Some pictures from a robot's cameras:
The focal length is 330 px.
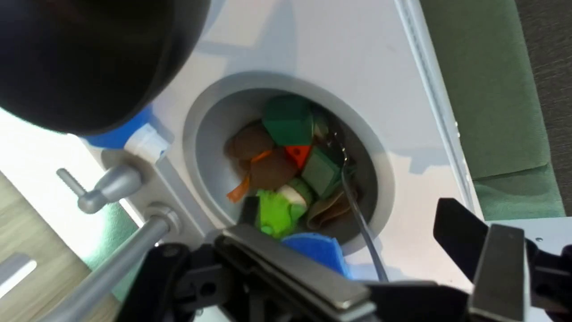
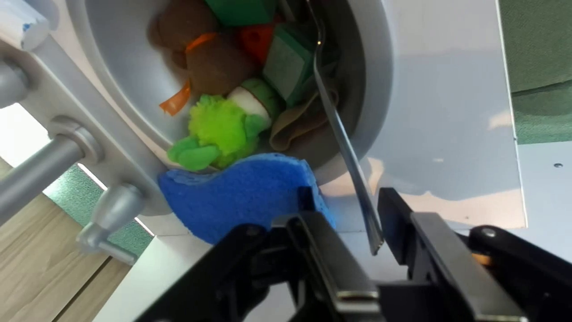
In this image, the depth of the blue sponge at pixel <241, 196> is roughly 7.6 in.
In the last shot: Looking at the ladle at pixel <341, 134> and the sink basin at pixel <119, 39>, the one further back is the sink basin.
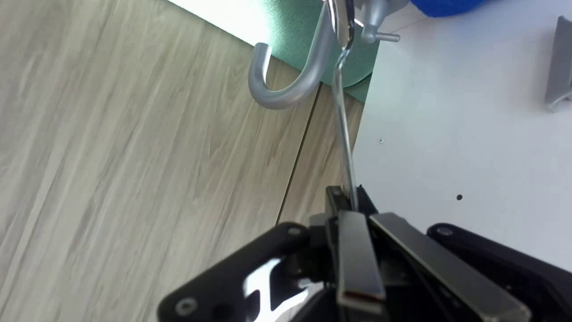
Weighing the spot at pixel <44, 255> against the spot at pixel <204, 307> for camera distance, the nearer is the spot at pixel <204, 307>.
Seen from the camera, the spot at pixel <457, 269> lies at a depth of 3.6 in.
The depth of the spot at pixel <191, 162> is 28.8 in.
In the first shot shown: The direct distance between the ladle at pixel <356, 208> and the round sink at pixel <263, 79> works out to 4.3 in.
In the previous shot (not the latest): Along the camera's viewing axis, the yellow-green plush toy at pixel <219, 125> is 7.6 in out.
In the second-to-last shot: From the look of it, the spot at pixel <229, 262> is 3.8 in from the camera.
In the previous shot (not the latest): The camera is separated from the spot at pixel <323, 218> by 5.0 in.
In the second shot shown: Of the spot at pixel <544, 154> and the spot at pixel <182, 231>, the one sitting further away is the spot at pixel <544, 154>.
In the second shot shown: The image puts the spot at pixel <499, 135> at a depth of 5.2 in.
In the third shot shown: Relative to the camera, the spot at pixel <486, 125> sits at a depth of 11.8 in.
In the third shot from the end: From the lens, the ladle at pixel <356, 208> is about 9.1 in away.
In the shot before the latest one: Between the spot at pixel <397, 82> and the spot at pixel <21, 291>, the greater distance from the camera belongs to the spot at pixel <21, 291>.
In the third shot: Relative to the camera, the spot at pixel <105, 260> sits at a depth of 26.3 in.
